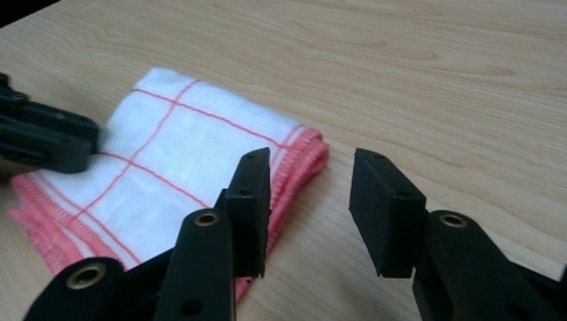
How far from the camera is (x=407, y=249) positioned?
7.6cm

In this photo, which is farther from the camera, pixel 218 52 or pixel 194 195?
pixel 218 52

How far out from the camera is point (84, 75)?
0.927ft

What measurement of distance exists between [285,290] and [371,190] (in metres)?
0.072

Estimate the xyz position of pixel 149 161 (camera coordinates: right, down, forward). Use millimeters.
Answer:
(-78, 1, 169)

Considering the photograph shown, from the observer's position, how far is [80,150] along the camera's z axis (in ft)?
0.531

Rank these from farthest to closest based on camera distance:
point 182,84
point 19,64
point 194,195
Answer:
point 19,64 → point 182,84 → point 194,195

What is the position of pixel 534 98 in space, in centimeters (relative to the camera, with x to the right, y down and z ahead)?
(15.6, -3.9, 17.9)

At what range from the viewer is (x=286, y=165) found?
0.144m

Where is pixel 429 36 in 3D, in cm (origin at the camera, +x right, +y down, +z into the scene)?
(12.0, -10.1, 23.7)

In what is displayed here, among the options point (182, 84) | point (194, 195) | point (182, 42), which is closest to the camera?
point (194, 195)

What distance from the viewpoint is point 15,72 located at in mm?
310

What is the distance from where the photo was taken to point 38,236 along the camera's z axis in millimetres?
157

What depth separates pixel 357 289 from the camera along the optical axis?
12.7 centimetres

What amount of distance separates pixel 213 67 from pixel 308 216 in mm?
169

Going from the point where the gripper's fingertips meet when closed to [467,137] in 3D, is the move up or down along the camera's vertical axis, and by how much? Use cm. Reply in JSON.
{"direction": "up", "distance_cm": 2.0}

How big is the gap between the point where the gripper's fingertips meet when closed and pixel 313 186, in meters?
0.052

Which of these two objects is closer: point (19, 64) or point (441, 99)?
point (441, 99)

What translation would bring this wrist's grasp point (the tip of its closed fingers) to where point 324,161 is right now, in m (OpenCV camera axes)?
(0.014, -0.006, 0.048)

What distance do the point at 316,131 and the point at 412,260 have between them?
0.088 m

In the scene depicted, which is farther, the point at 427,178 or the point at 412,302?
the point at 427,178

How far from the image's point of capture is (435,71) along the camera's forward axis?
20.9 centimetres

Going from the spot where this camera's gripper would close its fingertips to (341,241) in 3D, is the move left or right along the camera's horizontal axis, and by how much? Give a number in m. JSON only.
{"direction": "right", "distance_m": 0.020}

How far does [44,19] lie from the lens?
40.1 cm

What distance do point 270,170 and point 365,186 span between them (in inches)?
2.51

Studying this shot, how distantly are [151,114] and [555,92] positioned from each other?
0.253m

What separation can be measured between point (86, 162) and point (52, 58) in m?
0.235
